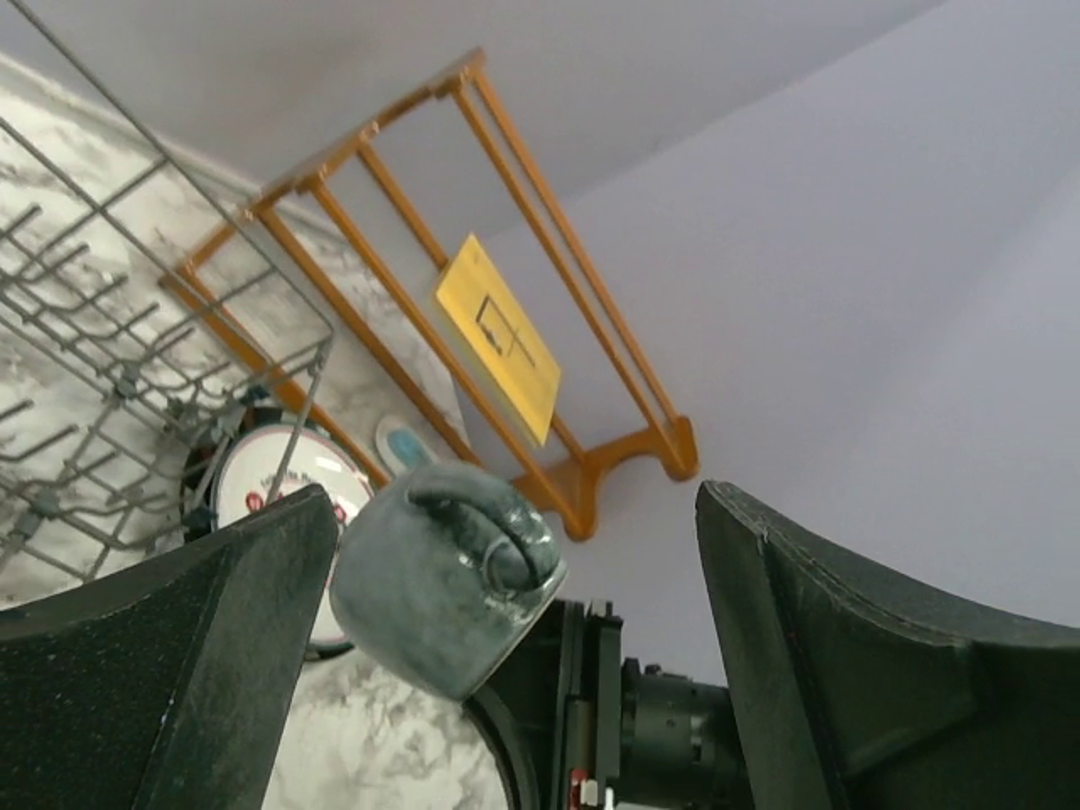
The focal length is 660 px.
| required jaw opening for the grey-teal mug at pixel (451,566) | 8.5 centimetres. |
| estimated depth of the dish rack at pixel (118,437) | 47.8 centimetres. |
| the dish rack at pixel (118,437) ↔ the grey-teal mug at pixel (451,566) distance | 35.2 centimetres. |
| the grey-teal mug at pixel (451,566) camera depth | 26.2 centimetres. |
